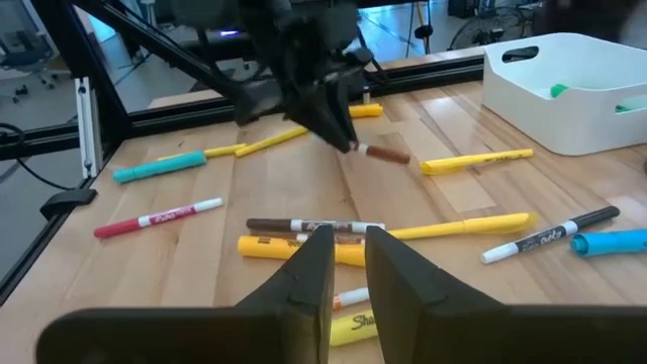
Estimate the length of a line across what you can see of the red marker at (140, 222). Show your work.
Real span ≈ 13.5 cm
Endpoints: (94, 234), (221, 201)
Span in the image = √((221 - 94)² + (234 - 201)²) = 131 px
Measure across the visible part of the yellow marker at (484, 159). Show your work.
Real span ≈ 13.2 cm
Endpoints: (421, 169), (533, 153)
Span in the image = √((533 - 421)² + (169 - 153)²) = 113 px
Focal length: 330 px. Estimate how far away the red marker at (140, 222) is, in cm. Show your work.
Distance = focal length · real span / span in the image = 330 · 13.5 / 131 = 34.0 cm
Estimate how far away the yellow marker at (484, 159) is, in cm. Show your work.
Distance = focal length · real span / span in the image = 330 · 13.2 / 113 = 38.5 cm
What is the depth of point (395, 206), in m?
0.334
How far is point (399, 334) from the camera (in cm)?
7.4
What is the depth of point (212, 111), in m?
0.554
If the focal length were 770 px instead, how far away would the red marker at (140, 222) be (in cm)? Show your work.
Distance = focal length · real span / span in the image = 770 · 13.5 / 131 = 79.4 cm
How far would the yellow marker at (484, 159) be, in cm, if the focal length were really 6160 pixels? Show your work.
Distance = focal length · real span / span in the image = 6160 · 13.2 / 113 = 719.6 cm
